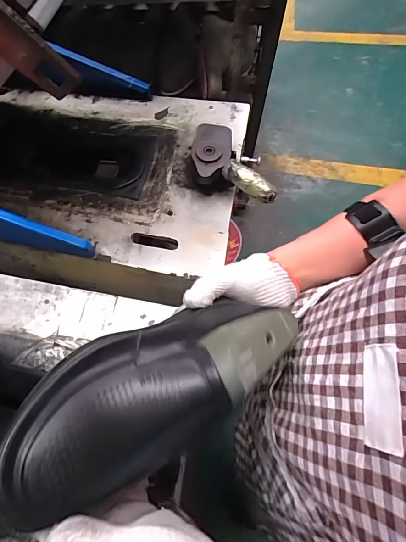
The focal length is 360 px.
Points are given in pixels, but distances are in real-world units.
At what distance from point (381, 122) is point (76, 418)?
2078mm

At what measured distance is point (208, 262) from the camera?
581 millimetres

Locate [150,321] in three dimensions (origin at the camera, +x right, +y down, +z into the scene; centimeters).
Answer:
(-8.4, 6.8, 54.6)

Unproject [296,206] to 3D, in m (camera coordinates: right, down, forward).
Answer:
(0.398, -0.313, 1.669)

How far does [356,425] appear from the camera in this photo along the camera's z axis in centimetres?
27.4

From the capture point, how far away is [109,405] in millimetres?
276

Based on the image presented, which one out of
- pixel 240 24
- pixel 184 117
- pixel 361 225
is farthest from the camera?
pixel 184 117

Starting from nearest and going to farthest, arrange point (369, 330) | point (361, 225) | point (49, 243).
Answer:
point (369, 330) → point (361, 225) → point (49, 243)

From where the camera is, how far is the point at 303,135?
1.784 m

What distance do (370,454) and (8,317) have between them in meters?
0.494

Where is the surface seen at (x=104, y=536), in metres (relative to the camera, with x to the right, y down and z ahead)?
(-0.067, 0.164, 0.253)

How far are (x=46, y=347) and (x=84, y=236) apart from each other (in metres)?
0.187

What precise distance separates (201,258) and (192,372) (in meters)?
0.299

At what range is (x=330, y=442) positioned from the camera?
0.973 feet

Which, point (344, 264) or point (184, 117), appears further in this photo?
point (184, 117)

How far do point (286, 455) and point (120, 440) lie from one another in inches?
6.11

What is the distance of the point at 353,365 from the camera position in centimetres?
28.8

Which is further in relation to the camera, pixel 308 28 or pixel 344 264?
pixel 308 28

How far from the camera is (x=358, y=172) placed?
1.742 meters

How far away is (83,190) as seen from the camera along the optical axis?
24.50 inches

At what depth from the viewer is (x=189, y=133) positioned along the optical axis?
679 mm

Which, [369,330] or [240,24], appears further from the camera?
[240,24]

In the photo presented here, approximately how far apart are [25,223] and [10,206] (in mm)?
135
